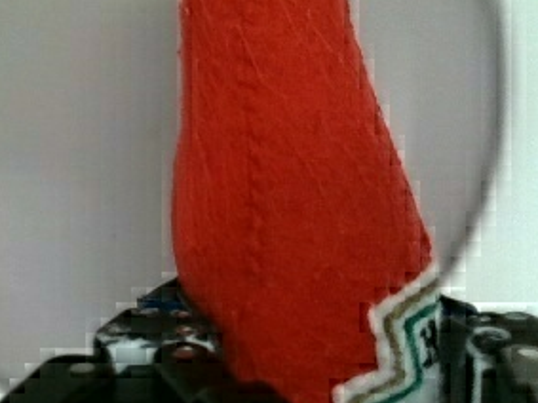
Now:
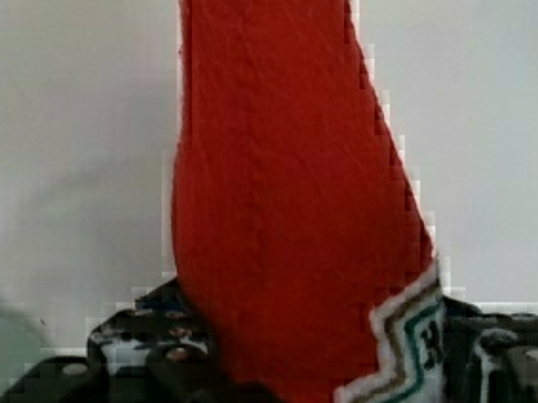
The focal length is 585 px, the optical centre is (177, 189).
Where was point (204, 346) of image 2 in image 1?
on the gripper
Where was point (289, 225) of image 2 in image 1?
moved
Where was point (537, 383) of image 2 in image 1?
on the gripper
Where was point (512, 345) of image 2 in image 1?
on the gripper
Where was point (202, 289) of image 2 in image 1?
on the gripper
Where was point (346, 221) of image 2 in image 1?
moved
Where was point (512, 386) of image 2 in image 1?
on the gripper
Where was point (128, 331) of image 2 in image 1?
on the gripper
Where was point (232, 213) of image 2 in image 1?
moved
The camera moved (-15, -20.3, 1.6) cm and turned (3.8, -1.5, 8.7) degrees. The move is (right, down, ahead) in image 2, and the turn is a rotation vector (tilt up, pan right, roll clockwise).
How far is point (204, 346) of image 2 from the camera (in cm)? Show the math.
Match in image 1: it moves with the camera, so can't triangulate
Estimated depth ≈ 11.5 cm
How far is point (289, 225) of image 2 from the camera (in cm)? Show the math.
Match in image 1: it moved, so can't triangulate
Estimated depth ≈ 14.3 cm
